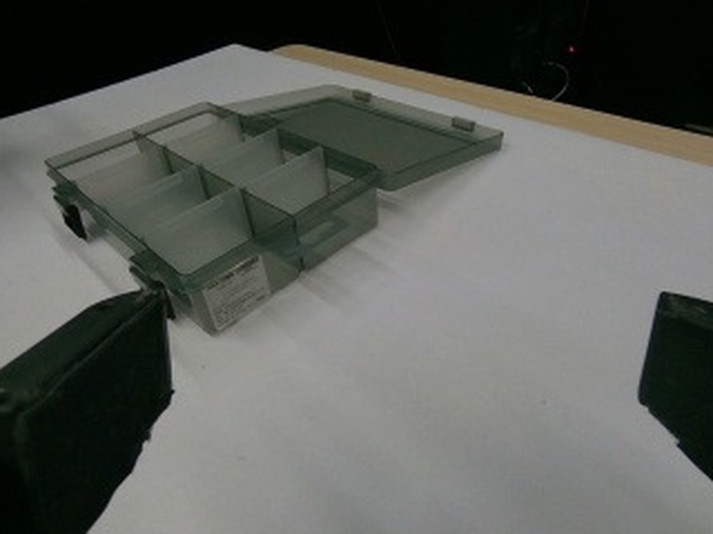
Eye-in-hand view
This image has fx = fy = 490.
what is distance of the surface at 642,294 to the camera
Tell me briefly. Answer: About 0.240m.
How far away from the viewer does the grey compartment box @ 221,212 sit? Tell me briefly. Answer: Somewhere near 0.275m.
Which is the more faraway one, the surface at 63,401 or the small white label @ 239,288? Tell me briefly. Answer: The small white label @ 239,288, I'd say.
I want the one farther from the camera, the surface at 529,477 or the surface at 502,301. Answer in a sentence. Answer: My answer is the surface at 502,301.
